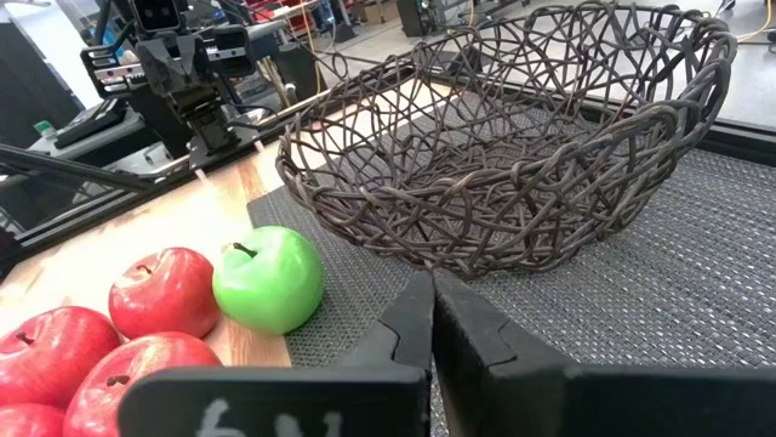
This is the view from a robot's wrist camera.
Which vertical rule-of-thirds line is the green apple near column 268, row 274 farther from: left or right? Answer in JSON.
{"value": "right"}
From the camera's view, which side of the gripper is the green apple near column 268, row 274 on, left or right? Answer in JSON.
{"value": "left"}
